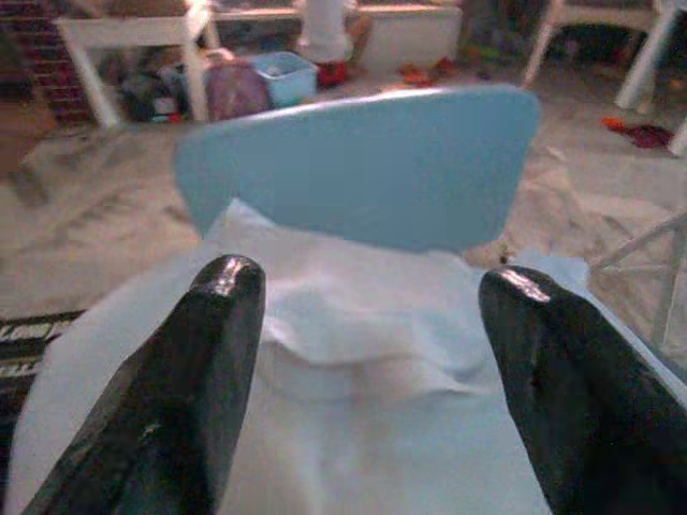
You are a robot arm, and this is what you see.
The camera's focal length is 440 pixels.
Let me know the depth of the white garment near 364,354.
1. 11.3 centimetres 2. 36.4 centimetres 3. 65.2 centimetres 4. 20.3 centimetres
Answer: 4.
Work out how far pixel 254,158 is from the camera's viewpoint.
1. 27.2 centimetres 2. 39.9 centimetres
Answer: 2.
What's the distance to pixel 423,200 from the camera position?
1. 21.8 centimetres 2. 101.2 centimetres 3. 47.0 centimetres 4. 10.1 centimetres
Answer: 3.
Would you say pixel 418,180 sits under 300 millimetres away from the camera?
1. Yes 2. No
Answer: 2.
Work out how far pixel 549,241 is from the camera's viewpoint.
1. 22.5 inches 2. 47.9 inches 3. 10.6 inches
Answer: 2.
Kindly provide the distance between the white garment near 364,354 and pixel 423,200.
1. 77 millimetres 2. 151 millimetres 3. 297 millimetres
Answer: 3.
